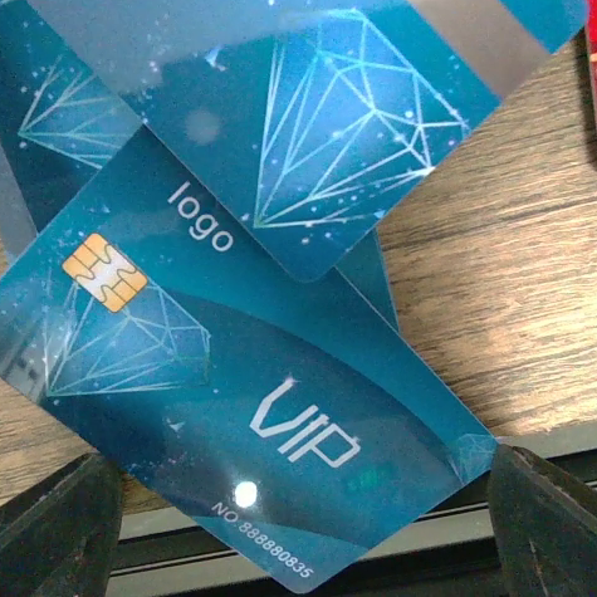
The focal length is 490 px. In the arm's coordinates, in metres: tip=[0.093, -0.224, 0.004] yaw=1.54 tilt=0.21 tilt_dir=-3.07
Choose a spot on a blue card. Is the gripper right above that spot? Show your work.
Blue card: at (257, 395)
Where the gripper would land: (306, 479)
Gap right in the picture ≈ -0.009 m
Gap up in the picture ≈ 0.020 m
Picture right, in the arm's axes = (cos(yaw), sin(yaw)) = (cos(1.54), sin(1.54)) = (0.031, 1.000)
Picture up, in the arm's axes = (-sin(yaw), cos(yaw)) = (-1.000, 0.031)
Move = gap right × picture right + gap up × picture up = -0.009 × (0.031, 1.000) + 0.020 × (-1.000, 0.031) = (-0.020, -0.008) m
New position = tip + move = (0.093, -0.224) + (-0.020, -0.008) = (0.073, -0.232) m
Length of the move = √((-0.020)² + (-0.008)²) = 0.022 m
Lined up (within 0.02 m)? 0.022 ≥ 0.02, so no
